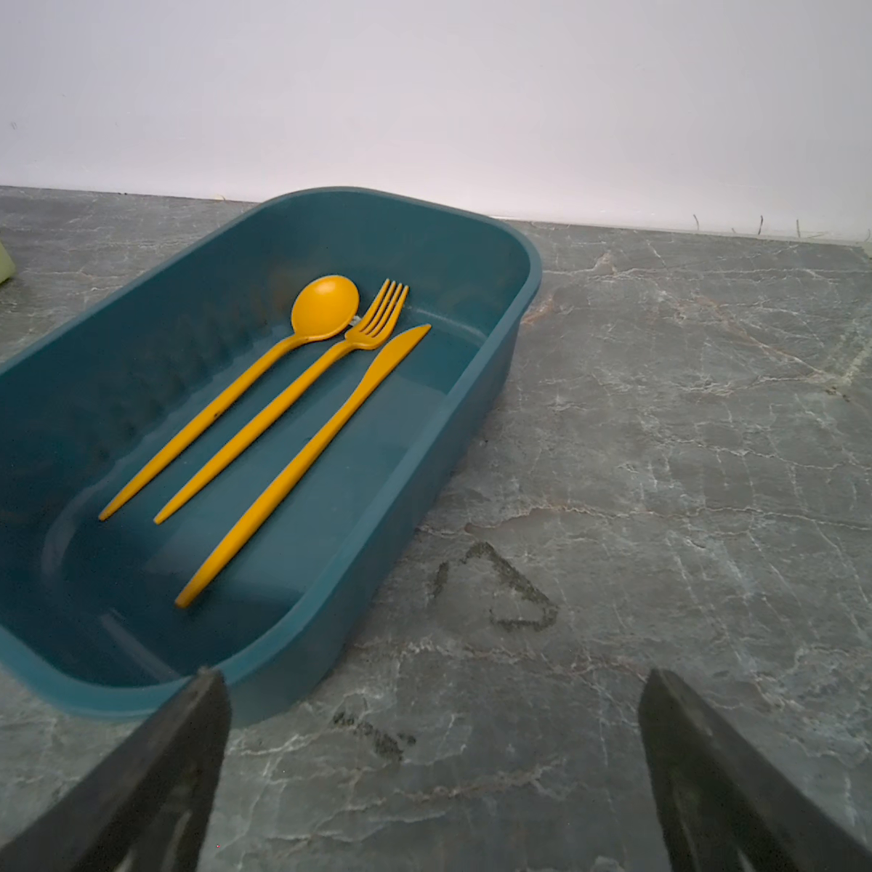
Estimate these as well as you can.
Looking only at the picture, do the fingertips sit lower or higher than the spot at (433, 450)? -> The fingertips are lower in the picture.
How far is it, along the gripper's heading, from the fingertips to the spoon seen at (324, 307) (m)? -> Around 0.224 metres to go.
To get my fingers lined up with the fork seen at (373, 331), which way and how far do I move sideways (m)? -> 0.030 metres left, approximately.
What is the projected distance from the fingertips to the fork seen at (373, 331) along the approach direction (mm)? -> I'd say 216 millimetres.
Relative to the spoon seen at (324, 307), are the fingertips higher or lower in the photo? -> In the photo, the fingertips appear lower than the spoon seen at (324, 307).
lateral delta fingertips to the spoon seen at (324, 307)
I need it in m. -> Approximately 0.059 metres left.
